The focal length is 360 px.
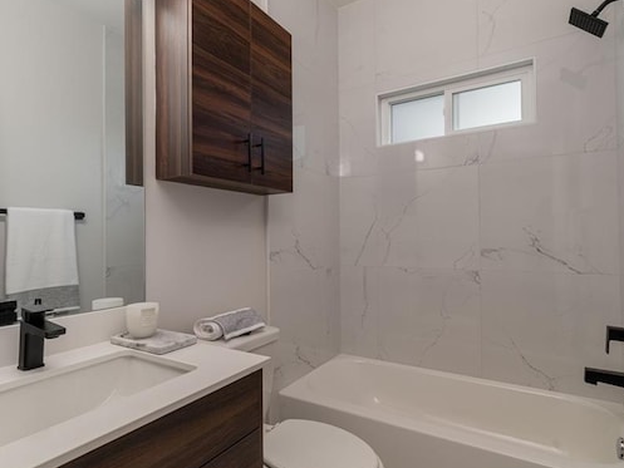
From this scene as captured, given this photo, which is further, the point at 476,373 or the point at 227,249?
the point at 476,373

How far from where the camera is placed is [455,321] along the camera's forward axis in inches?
86.6

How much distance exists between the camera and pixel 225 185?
1536mm

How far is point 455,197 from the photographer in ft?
7.19

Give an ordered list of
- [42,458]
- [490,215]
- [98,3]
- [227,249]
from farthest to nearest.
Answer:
[490,215], [227,249], [98,3], [42,458]

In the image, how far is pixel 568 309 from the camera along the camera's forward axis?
1919mm

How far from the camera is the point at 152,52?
1.33 m

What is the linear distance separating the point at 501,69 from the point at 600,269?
3.98 feet

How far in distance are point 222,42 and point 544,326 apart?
2100mm

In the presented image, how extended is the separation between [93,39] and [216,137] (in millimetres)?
489

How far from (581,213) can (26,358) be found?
2.38 metres

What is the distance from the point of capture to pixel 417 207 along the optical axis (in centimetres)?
230

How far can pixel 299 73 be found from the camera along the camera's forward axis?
2171 mm

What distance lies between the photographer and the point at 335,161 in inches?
100

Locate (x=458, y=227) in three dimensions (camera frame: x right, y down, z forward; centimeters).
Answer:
(88, -4, 219)

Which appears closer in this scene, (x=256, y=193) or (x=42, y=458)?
(x=42, y=458)

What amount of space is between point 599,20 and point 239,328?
83.0 inches

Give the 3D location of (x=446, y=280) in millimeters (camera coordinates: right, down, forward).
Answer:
(814, 282, 2220)

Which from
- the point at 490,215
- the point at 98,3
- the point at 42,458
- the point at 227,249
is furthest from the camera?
the point at 490,215

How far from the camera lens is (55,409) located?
92 centimetres

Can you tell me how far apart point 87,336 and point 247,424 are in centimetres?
58

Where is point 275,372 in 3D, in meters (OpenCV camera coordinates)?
(-0.20, 0.74, 1.94)
